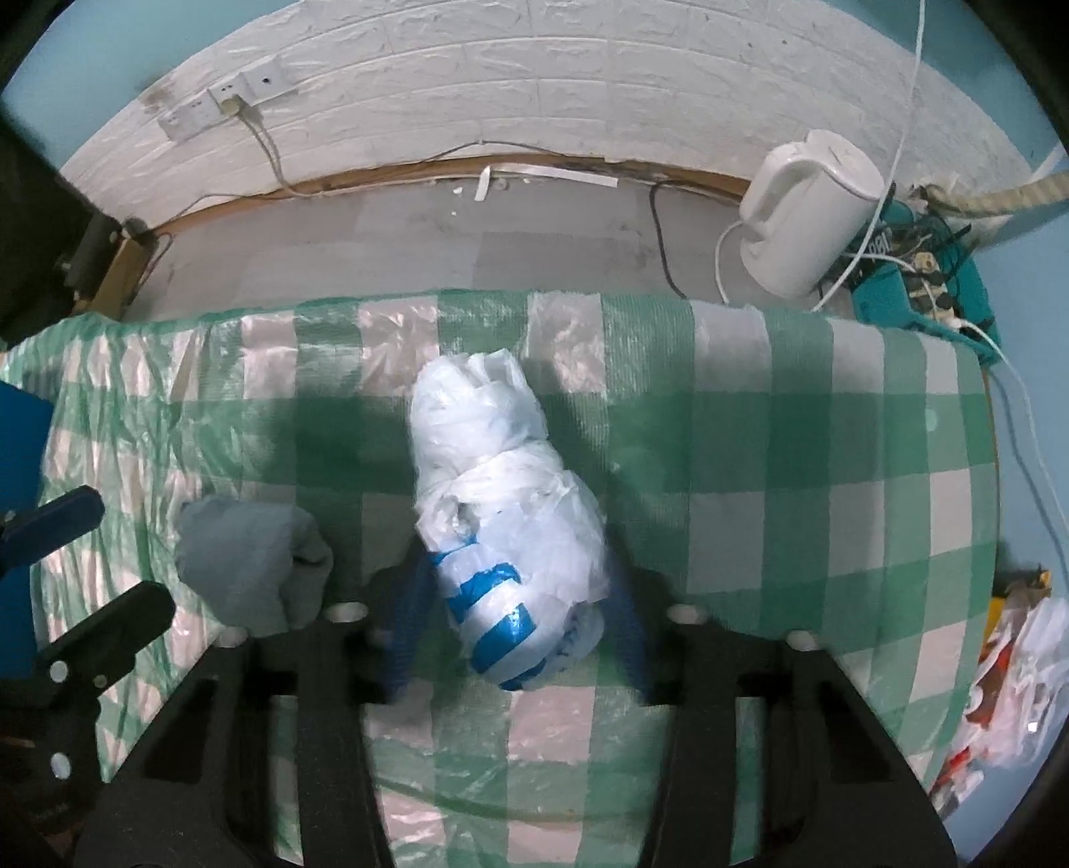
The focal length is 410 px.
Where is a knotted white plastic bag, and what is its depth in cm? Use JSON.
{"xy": [514, 529], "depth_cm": 9.4}
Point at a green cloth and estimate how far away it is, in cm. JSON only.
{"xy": [803, 468], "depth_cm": 12.3}
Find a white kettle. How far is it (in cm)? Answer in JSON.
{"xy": [814, 191], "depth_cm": 33.1}
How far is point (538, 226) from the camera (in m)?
0.592
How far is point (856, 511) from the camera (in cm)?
11.6
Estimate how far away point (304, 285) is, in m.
0.617
